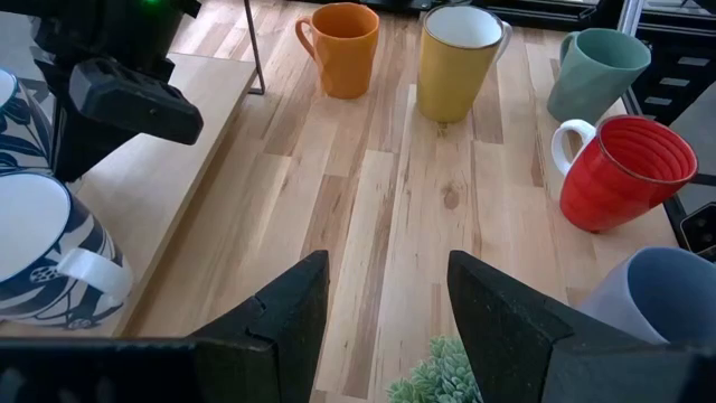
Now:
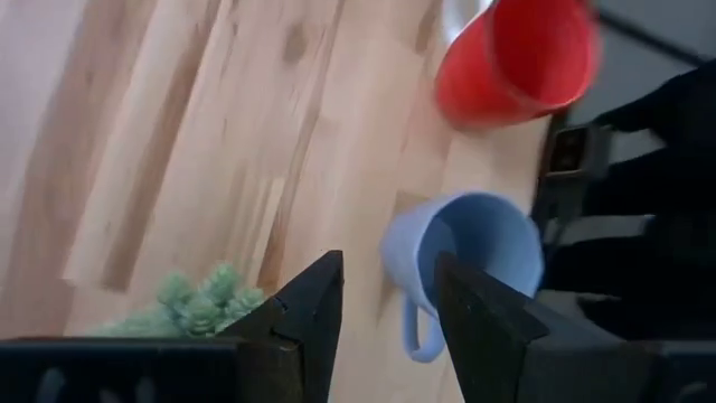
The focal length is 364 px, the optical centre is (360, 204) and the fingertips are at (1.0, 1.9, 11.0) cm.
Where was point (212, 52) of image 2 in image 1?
[397, 211]
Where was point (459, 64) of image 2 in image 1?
[583, 173]
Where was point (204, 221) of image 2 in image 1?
[416, 334]
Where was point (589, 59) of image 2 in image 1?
[686, 150]
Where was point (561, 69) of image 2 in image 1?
[665, 164]
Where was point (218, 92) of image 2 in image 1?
[407, 236]
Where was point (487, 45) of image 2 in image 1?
[604, 154]
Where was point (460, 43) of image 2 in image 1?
[579, 163]
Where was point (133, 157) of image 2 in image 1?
[357, 288]
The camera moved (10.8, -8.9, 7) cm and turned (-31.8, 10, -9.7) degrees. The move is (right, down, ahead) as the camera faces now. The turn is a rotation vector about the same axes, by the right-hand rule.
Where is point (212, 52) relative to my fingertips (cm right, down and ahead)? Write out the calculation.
In image 1: (397, 211)
Lens distortion: small
With the camera's turn undone = (397, 211) rotated by (31.8, -10, 9.7) degrees = (350, -10)
Disparity in x = 350 − 212 = 138 px
Pixels from centre = 350 − 360 = -10 px
Depth = (focal length × move right − pixels from centre × move ahead) / disparity = (364 × 10.8 − (-10) × 7) / 138 = (3931.2 − (-70)) / 138 = 4001.2 / 138 = 29.0 cm
Right of the camera ≈ -11.9 cm
Down from the camera ≈ -12.3 cm
From the fingertips = (right, down, depth) − fingertips = (-11.9, -12.3, 29.0) − (1.0, 1.9, 11.0) = (-12.9, -14.2, 18.0) cm
Would the fingertips close on that exact spot? no
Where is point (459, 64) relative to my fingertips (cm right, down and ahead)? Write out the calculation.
In image 1: (583, 173)
Lens distortion: small
With the camera's turn undone = (583, 173) rotated by (31.8, -10, 9.7) degrees = (555, -9)
Disparity in x = 555 − 459 = 96 px
Pixels from centre = 555 − 360 = 195 px
Depth = (focal length × move right − pixels from centre × move ahead) / disparity = (364 × 10.8 − 195 × 7) / 96 = (3931.2 − 1365) / 96 = 2566.2 / 96 = 26.7 cm
Right of the camera = (x − centre x) × depth / focal length = (459 − 360) × 26.7 / 364 = 7.3 cm
Down from the camera = (y − centre y) × depth / focal length = (64 − 204) × 26.7 / 364 = -10.3 cm
From the fingertips = (right, down, depth) − fingertips = (7.3, -10.3, 26.7) − (1.0, 1.9, 11.0) = (6.3, -12.2, 15.7) cm
Would the fingertips close on that exact spot? no
